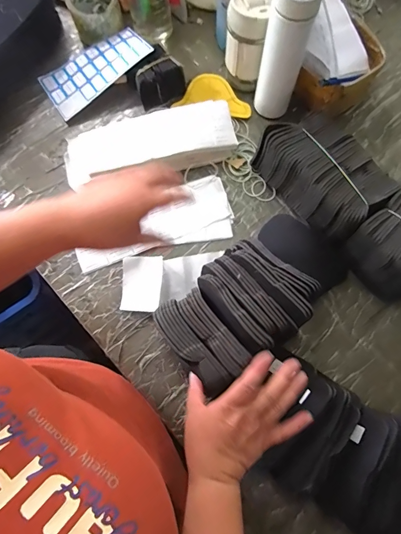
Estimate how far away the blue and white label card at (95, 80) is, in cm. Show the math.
Edges: (52, 103), (141, 36)
Physical span ≈ 20.7 cm
Apparent span = √((141 - 52)² + (103 - 36)²) = 111 px
Focal length ≈ 350 px
Depth = focal length × physical span / apparent span = 350 × 20.7 / 111 = 65.3 cm
